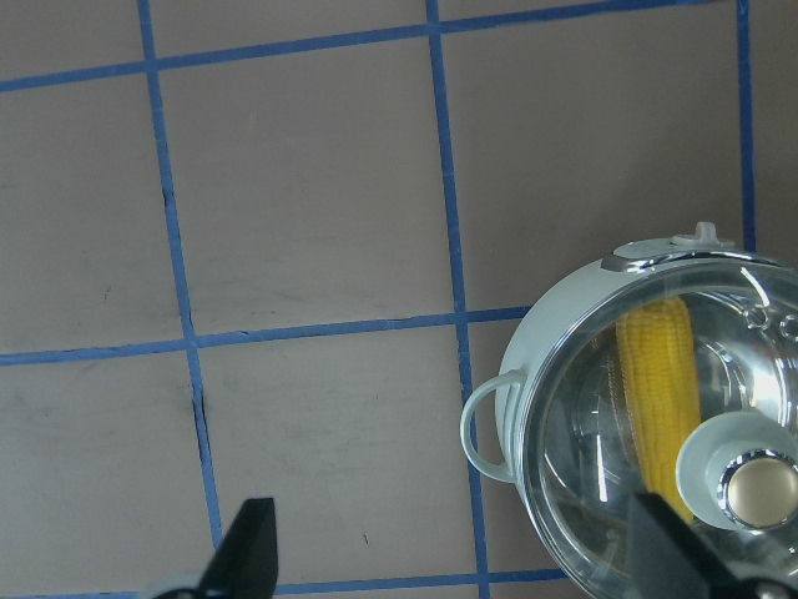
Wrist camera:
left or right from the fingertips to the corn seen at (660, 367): right
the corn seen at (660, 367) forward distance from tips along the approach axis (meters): 0.232
